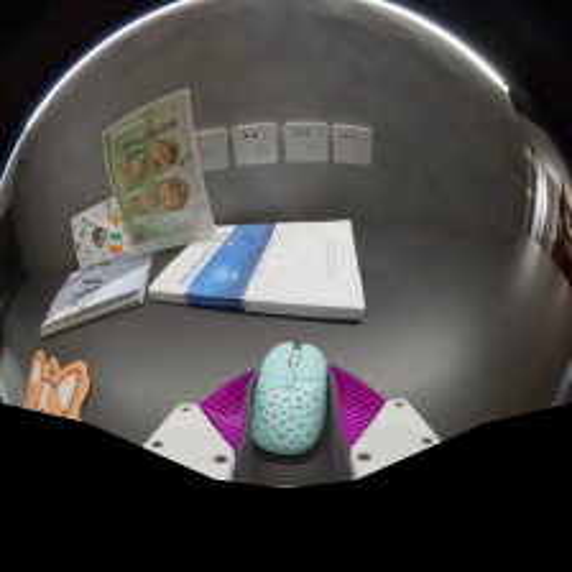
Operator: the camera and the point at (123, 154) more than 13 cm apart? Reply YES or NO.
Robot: YES
